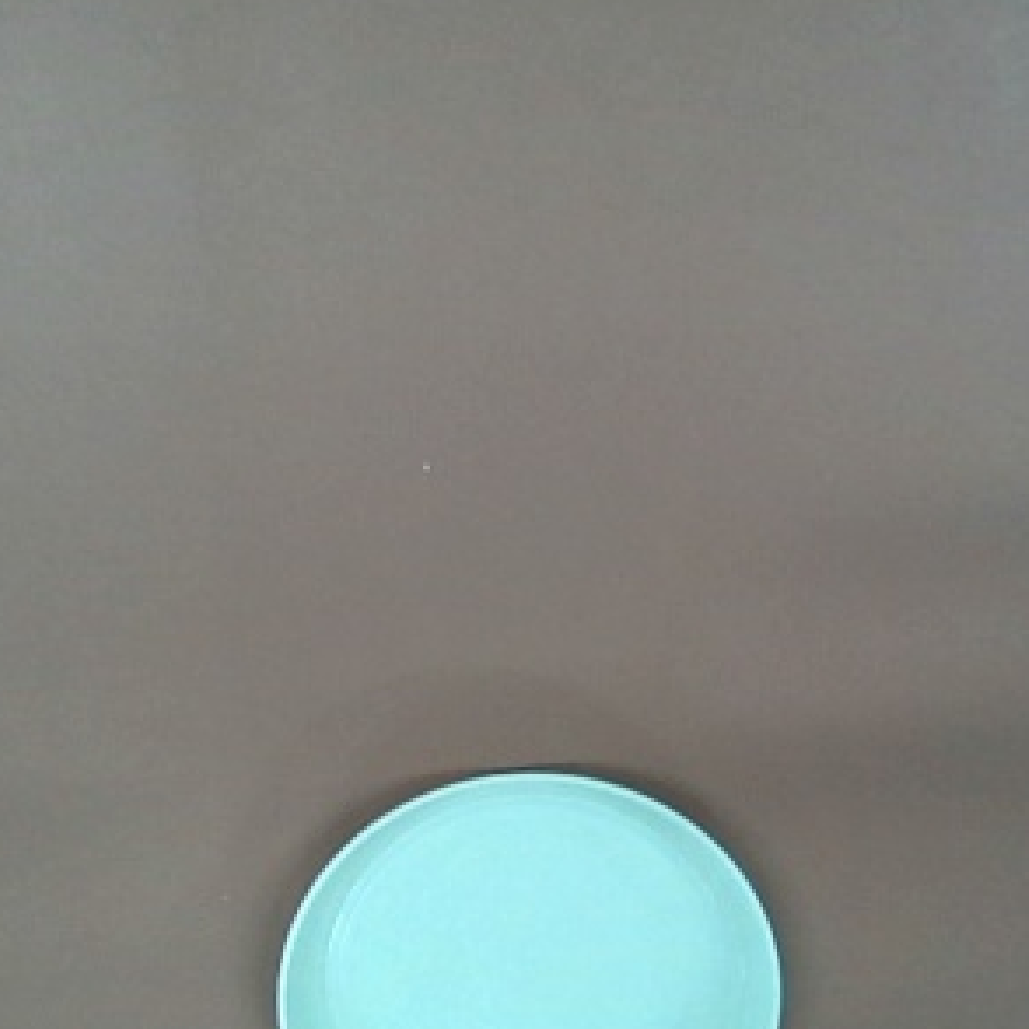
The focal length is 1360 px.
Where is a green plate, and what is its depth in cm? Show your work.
Position in the image: (530, 999)
Endpoints: (278, 997), (782, 997)
Size in pixels = 782 - 278 = 504 px
True size ≈ 19.9 cm
Distance from the camera = focal length · true size / size in pixels = 1360 · 19.9 / 504 = 53.7 cm
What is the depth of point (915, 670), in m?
0.527
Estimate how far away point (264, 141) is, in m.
0.468
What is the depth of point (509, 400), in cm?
49.4
